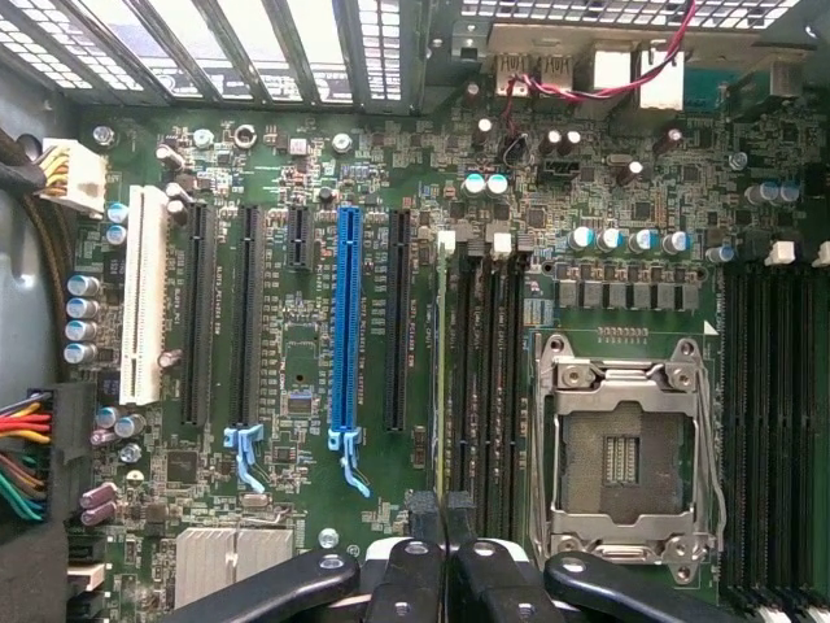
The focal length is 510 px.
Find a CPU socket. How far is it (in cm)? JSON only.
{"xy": [629, 447], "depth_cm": 21.6}
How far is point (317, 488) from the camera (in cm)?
21.4
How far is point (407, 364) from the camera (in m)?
0.214
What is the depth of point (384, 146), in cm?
22.0
